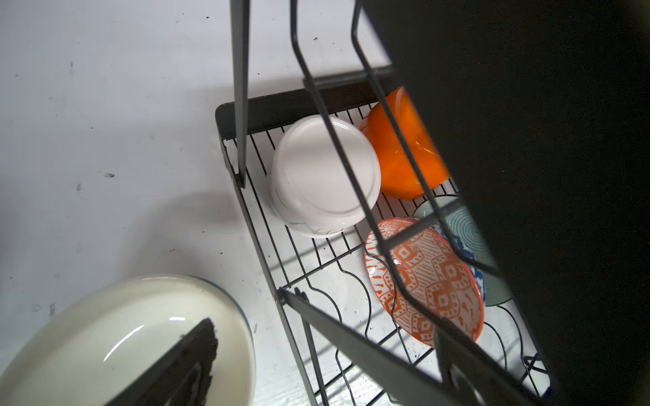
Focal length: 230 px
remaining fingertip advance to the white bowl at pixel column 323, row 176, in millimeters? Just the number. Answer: 124
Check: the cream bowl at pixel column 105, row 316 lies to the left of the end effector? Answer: yes
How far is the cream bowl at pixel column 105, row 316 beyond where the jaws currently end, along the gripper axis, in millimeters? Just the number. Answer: 29
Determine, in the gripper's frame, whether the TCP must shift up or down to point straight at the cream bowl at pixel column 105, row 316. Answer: down
